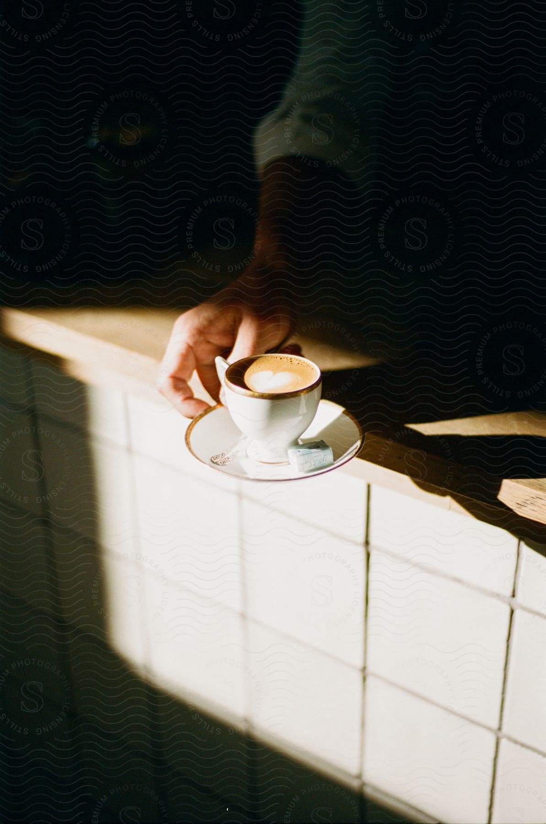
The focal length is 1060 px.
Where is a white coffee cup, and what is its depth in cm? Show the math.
Pixel: (271, 406)
Edge pixels: (264, 355), (279, 462)
Size in the image = √((279 - 264)² + (462 - 355)²) = 108 px
Real size ≈ 8.3 cm
Distance from the camera = focal length · real size / size in the image = 1060 · 8.3 / 108 = 81.5 cm
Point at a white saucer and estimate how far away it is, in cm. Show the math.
Pixel: (242, 467)
Edge pixels: (186, 444), (362, 439)
Size in the image = √((362 - 186)² + (444 - 439)²) = 176 px
Real size ≈ 14.1 cm
Distance from the camera = focal length · real size / size in the image = 1060 · 14.1 / 176 = 84.9 cm
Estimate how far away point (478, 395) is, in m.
0.879
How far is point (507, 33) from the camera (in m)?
0.761
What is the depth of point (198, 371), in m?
0.956
